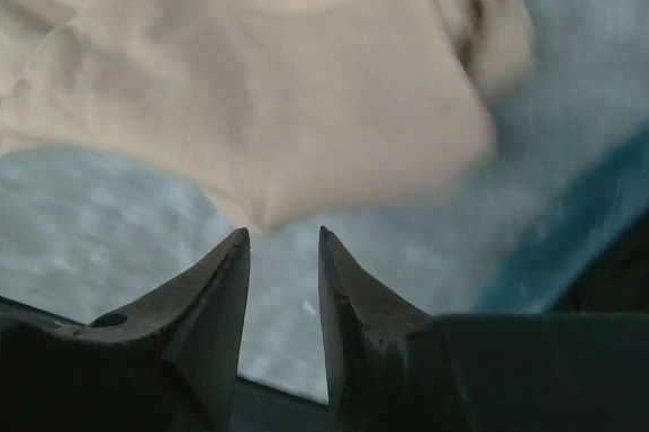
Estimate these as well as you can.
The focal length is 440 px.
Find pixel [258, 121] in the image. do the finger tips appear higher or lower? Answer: lower
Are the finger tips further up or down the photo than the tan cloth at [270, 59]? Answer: down
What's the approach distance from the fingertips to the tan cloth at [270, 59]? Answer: 13.5 cm
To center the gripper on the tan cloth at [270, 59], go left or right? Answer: left
